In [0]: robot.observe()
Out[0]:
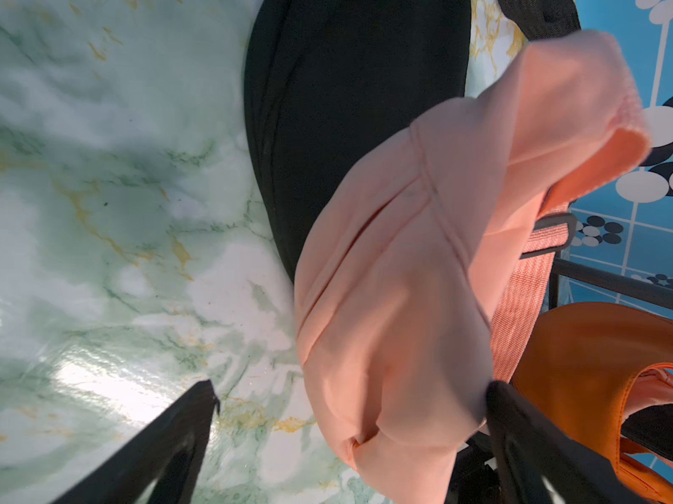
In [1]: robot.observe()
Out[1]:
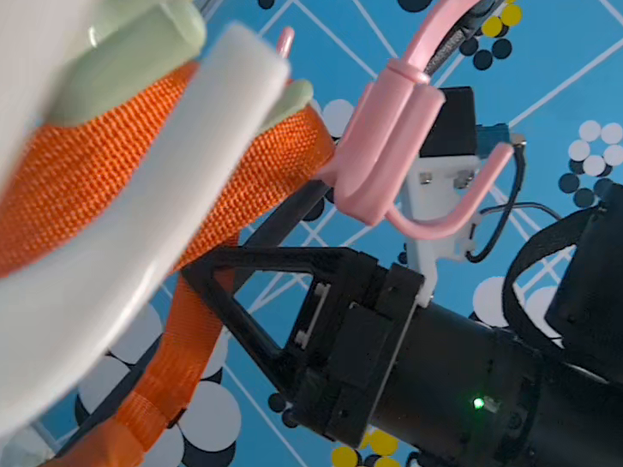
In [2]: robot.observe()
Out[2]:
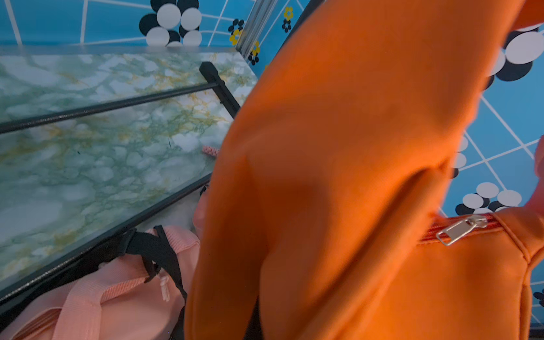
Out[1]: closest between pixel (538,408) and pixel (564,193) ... Pixel (538,408)
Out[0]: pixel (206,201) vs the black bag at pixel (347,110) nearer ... Pixel (206,201)
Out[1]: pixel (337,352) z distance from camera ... 21.6 centimeters
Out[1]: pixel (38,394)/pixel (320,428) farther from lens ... Pixel (320,428)
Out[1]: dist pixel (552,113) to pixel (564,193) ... 6.9 centimeters
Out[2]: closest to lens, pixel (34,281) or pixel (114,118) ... Pixel (34,281)
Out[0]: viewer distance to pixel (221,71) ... 11.9 centimeters
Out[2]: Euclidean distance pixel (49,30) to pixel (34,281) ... 39.6 centimeters
